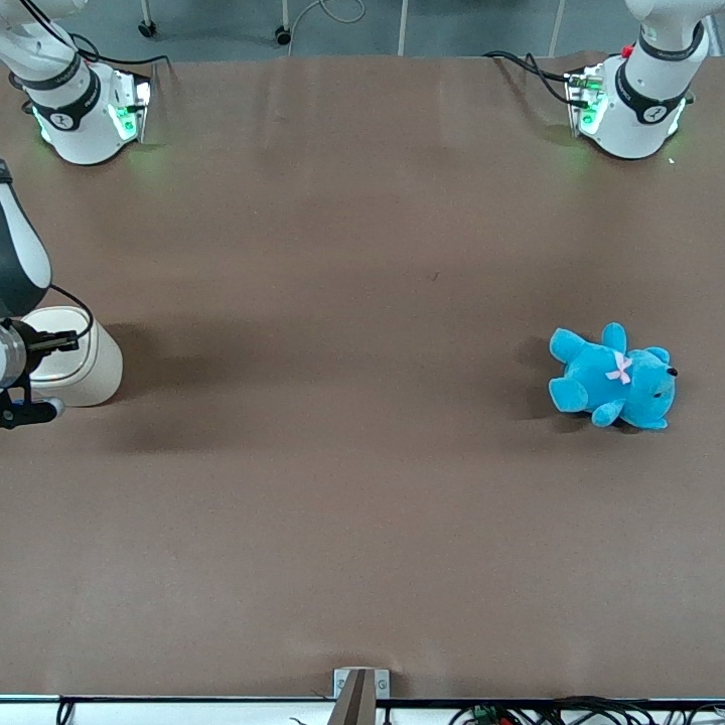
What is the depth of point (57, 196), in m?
1.277
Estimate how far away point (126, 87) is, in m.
1.333
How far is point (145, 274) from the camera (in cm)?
121.2
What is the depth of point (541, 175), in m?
1.267
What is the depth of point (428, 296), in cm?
117.8
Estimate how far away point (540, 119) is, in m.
1.315
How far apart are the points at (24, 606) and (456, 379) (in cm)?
76.5
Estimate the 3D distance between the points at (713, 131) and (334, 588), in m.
1.119
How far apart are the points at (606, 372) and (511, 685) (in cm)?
48.4
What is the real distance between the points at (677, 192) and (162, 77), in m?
1.037
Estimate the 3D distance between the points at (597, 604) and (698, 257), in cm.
64.1
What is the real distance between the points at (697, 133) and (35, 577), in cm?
141.7
